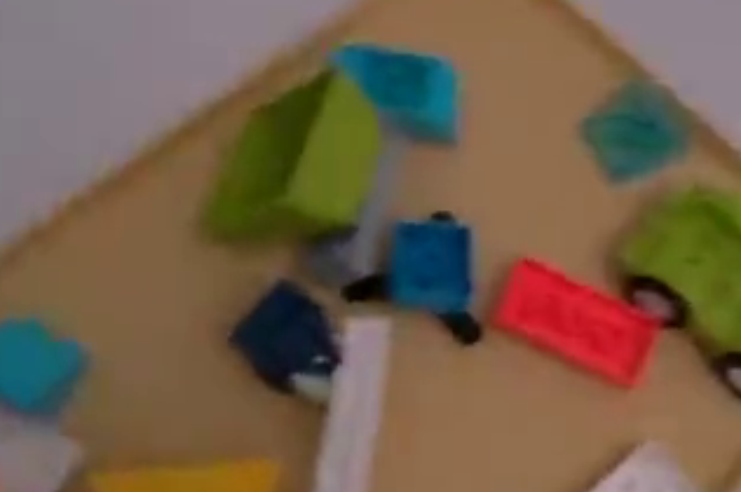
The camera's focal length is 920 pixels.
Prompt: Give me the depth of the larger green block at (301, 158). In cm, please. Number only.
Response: 35.7

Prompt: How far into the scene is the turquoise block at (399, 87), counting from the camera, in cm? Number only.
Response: 40.0

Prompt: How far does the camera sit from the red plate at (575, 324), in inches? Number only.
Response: 14.9

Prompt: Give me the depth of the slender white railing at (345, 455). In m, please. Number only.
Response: 0.315

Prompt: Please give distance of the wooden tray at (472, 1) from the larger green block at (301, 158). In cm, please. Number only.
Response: 15.1

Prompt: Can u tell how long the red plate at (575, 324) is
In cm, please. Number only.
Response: 6.8

